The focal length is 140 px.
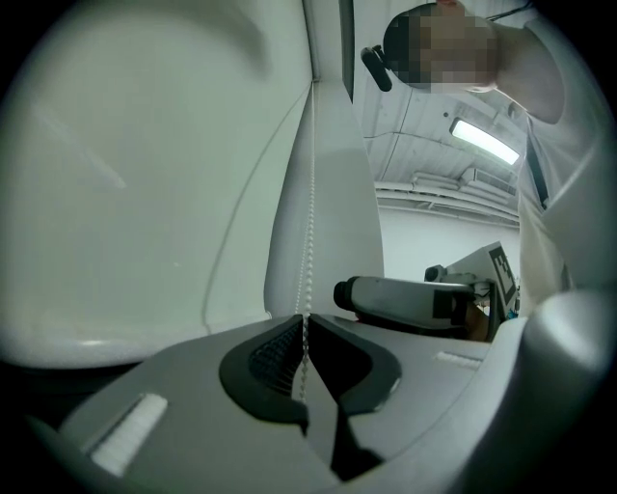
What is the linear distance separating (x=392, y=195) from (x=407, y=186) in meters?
0.223

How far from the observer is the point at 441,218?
190.2 cm

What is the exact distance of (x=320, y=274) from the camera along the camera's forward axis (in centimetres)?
26.1

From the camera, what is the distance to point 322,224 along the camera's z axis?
296 mm

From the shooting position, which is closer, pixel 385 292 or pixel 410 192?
pixel 385 292

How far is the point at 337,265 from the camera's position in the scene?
262 millimetres

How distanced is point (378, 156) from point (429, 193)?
2.876ft

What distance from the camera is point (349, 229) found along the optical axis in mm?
284

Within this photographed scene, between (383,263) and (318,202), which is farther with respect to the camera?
(318,202)

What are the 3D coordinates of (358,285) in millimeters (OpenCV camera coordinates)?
(38, 29, 100)

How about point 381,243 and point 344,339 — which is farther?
point 381,243

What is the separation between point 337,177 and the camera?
1.099ft

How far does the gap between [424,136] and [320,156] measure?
184.3 centimetres

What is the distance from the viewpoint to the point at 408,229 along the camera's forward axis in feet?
6.410

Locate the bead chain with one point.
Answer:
(311, 232)

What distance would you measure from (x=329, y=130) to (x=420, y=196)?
1.988 meters

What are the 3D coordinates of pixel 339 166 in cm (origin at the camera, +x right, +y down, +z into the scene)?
(8.8, -20.7, 34.7)

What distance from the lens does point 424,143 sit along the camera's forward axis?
1.234 m
